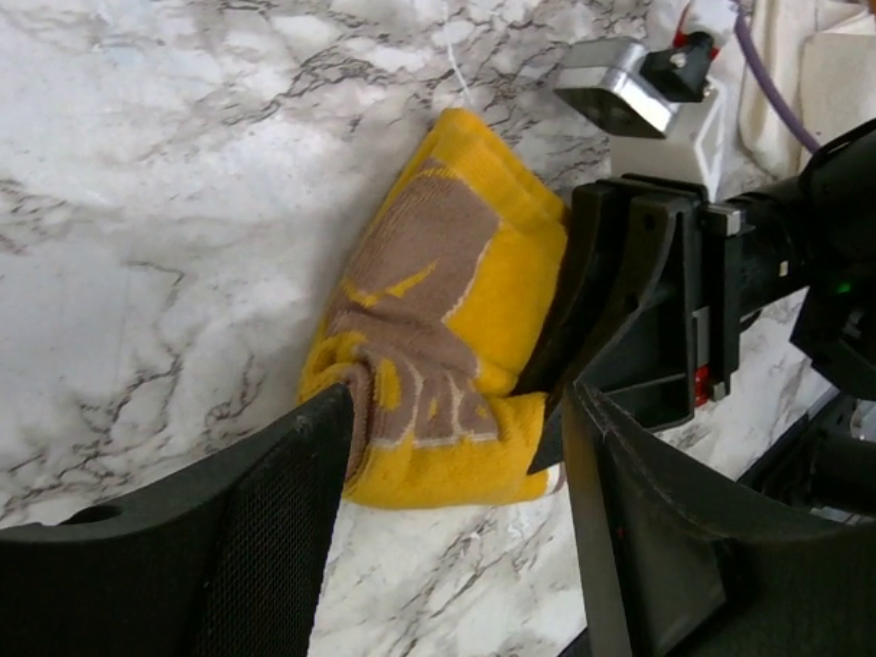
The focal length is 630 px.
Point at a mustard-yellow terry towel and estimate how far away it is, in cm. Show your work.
Position in the image: (440, 302)
Edges: (423, 507), (442, 114)
Size in pixels = √((442 - 423)² + (507 - 114)²) = 393 px
Physical size ≈ 14.6 cm
Depth = focal length · physical size / size in pixels = 630 · 14.6 / 393 = 23.4 cm
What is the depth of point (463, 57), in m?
0.263
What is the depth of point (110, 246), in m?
0.183
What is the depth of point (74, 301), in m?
0.178
